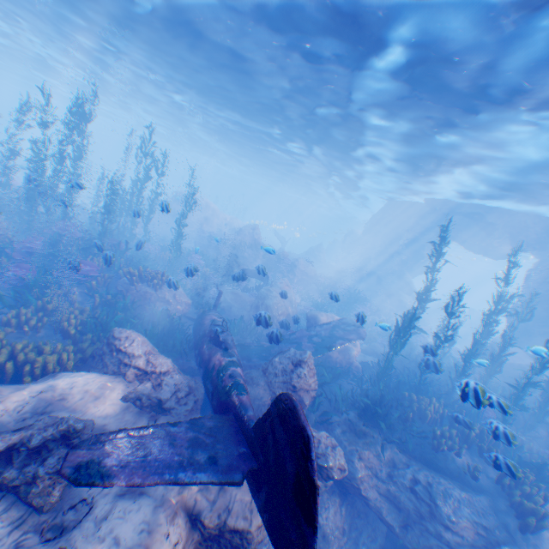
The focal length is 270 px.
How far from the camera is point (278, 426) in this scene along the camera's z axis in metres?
3.77

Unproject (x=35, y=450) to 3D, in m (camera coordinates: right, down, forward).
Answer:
(-3.63, 2.68, 4.17)

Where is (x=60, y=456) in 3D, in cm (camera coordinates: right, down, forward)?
(-322, 274, 413)

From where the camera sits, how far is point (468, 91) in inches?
412

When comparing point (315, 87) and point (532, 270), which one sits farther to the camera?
point (532, 270)

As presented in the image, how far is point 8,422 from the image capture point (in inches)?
196

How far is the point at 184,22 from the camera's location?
1270 cm

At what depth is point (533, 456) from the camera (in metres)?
10.3

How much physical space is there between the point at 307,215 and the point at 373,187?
4063cm

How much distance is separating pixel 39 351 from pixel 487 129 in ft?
61.4

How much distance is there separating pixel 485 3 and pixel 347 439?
12775 millimetres

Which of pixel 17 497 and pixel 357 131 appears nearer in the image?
pixel 17 497

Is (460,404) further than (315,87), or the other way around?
(315,87)

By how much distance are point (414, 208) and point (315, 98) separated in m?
19.5

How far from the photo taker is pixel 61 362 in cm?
715

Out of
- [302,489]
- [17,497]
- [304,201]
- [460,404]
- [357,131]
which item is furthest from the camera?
[304,201]

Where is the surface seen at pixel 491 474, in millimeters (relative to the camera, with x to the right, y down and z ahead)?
(6876, 6333, 8680)

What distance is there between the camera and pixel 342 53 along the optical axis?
10.9 meters

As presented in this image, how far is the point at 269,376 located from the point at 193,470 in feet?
14.5

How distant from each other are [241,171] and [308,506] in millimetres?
58996

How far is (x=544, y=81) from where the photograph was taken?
883 centimetres

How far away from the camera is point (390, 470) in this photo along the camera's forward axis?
8391 millimetres

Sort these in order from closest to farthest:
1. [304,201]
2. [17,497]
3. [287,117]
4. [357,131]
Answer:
[17,497], [357,131], [287,117], [304,201]
